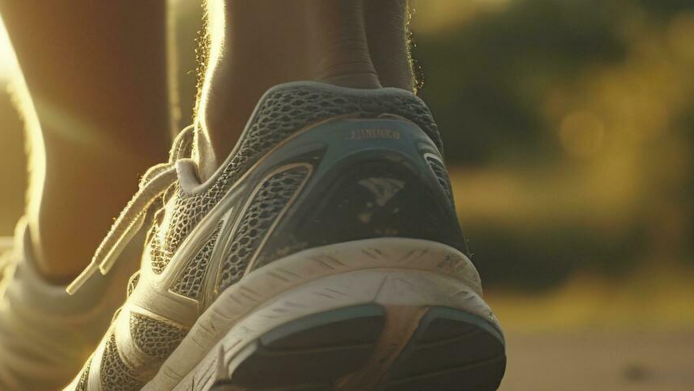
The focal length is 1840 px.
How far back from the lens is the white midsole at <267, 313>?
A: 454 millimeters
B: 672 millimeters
B
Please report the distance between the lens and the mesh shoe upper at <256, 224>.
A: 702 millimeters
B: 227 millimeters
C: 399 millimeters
A
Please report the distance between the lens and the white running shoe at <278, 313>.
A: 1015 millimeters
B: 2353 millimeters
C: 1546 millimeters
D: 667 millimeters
D
